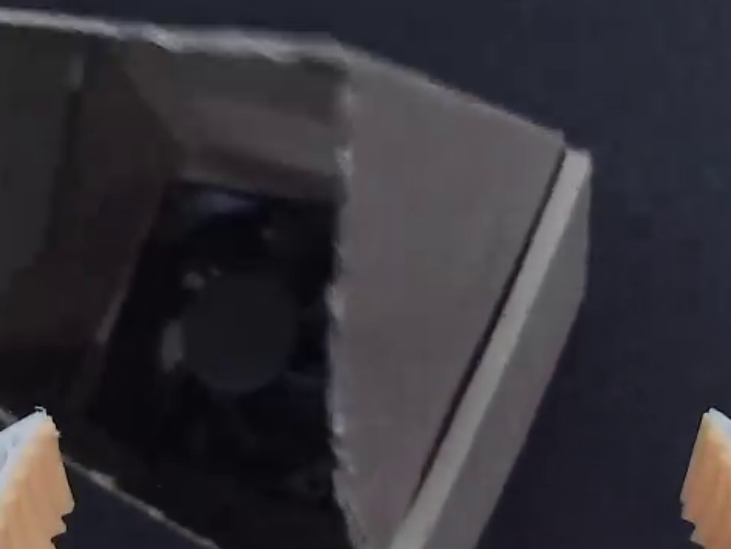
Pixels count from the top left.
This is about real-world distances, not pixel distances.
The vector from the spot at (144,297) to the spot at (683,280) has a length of 7.5in.
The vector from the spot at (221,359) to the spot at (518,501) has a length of 4.3in.
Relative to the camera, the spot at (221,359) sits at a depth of 10.9in.
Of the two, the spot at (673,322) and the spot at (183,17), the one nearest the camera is the spot at (673,322).
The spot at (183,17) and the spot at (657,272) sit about 9.8in from each other.
